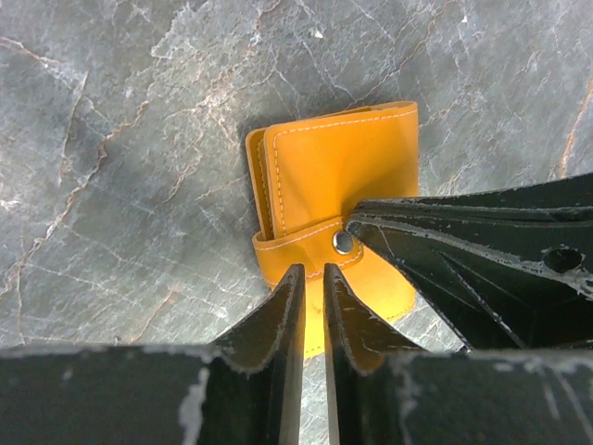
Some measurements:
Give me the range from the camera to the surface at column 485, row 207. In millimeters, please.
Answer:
About 129 mm.
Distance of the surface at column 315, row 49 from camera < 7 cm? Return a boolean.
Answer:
False
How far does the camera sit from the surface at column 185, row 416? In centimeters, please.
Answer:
About 3.1 cm.
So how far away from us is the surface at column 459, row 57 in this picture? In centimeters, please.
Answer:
About 18.7 cm.
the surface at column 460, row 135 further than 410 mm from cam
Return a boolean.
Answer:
False
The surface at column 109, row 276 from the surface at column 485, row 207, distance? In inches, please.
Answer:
About 5.3 in.
